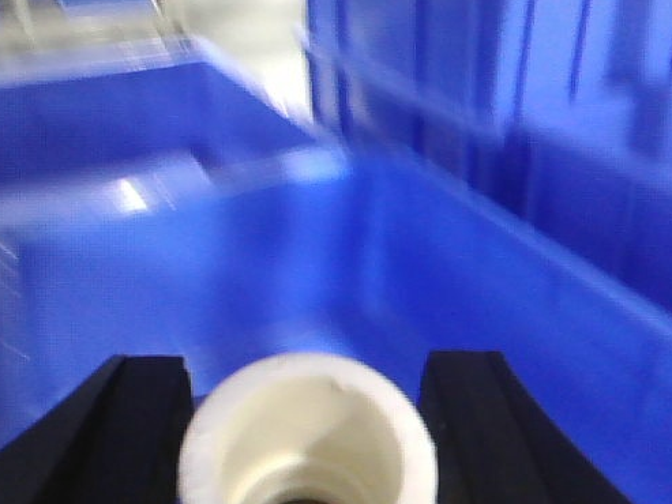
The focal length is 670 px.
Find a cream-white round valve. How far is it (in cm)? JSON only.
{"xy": [307, 458], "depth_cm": 10.6}
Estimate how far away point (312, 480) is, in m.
0.11
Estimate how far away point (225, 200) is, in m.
0.51
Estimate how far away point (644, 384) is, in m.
0.35
